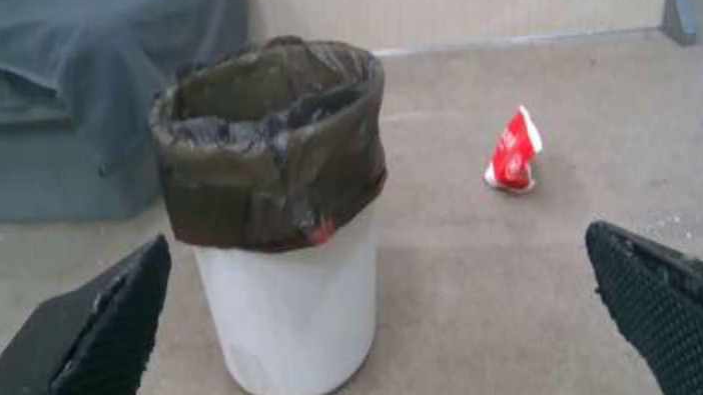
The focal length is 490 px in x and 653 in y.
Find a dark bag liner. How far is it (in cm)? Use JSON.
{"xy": [263, 135], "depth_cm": 42.7}
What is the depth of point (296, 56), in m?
0.641
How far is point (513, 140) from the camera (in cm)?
86.2
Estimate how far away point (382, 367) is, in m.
0.574
